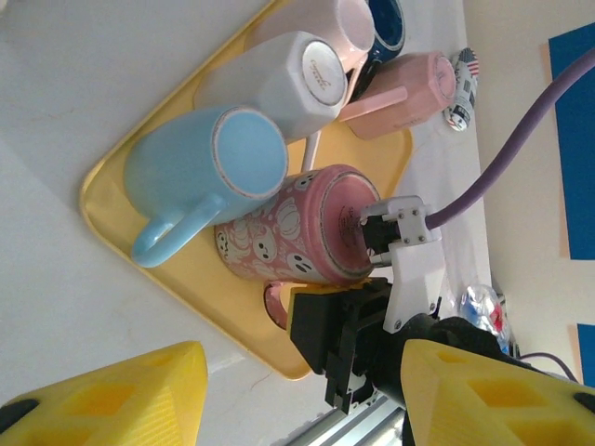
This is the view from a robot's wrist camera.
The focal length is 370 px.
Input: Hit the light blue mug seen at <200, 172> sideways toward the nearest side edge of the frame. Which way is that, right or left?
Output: left
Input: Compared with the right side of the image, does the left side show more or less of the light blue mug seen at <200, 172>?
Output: more
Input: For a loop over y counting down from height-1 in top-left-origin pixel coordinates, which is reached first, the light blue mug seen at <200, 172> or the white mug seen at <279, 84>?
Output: the light blue mug
